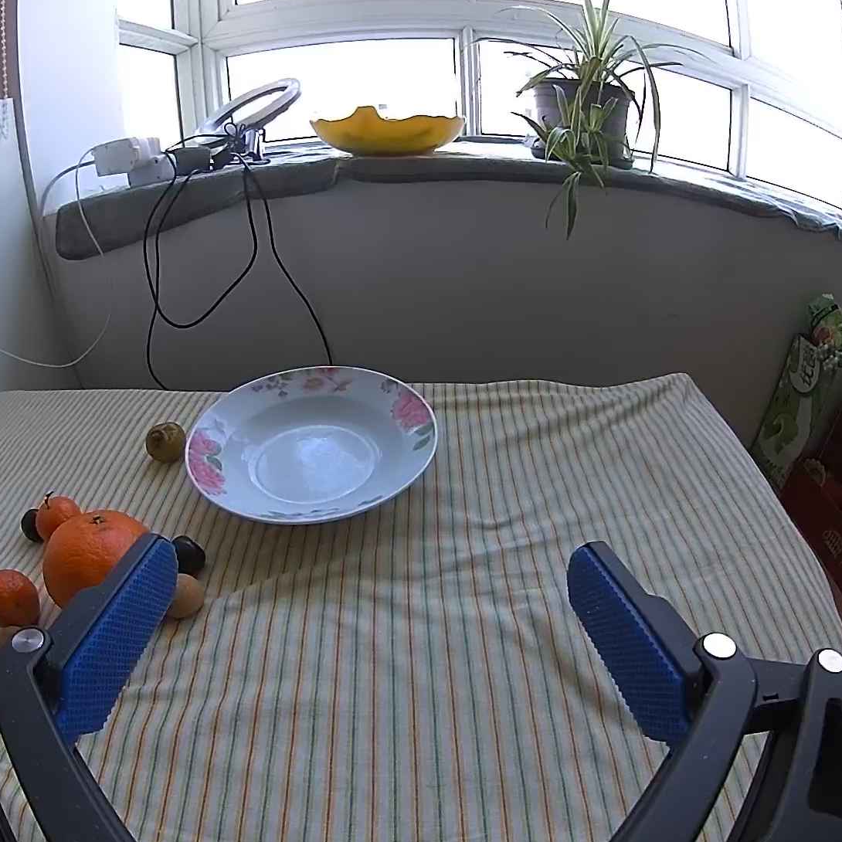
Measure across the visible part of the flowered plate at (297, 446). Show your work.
Real size: about 17.4 cm
Edge pixels: (186, 461), (436, 430)
Size in pixels = sqrt((436 - 186)^2 + (461 - 430)^2) = 252 px
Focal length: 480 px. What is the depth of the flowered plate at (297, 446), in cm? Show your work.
Distance from the camera = focal length * real size / size in pixels = 480 * 17.4 / 252 = 33.1 cm
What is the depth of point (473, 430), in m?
0.37
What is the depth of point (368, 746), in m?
0.17
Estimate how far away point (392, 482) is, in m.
0.30
